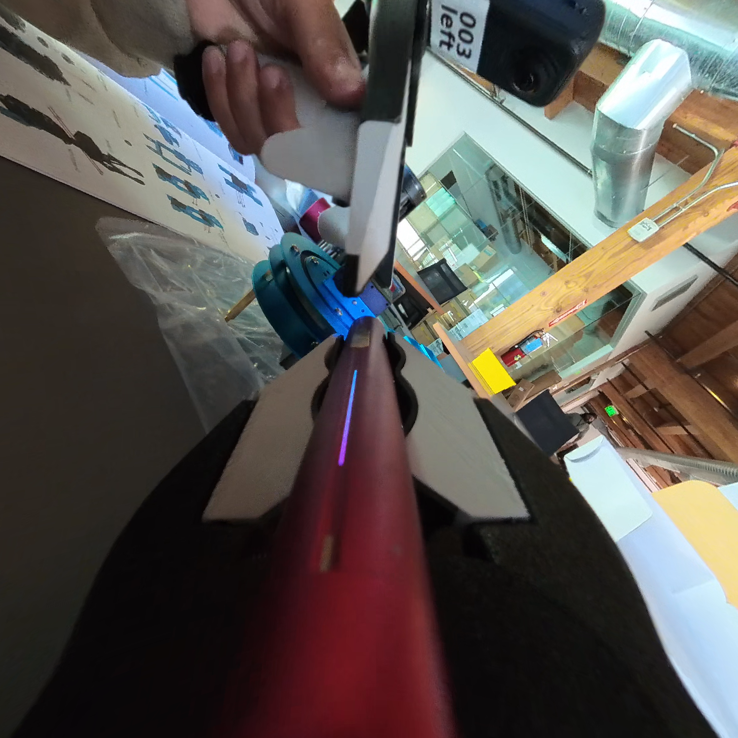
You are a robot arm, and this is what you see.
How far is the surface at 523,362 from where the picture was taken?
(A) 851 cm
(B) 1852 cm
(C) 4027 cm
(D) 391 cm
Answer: D
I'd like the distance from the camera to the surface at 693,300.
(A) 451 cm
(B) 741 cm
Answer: A
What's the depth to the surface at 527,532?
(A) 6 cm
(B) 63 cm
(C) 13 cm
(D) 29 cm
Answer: A
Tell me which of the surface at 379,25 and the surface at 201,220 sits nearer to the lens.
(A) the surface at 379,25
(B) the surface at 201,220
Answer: A
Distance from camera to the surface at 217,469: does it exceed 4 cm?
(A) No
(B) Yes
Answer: B
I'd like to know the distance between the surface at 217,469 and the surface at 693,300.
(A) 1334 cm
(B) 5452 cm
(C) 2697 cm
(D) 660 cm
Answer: D
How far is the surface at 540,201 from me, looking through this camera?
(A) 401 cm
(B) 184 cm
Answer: A
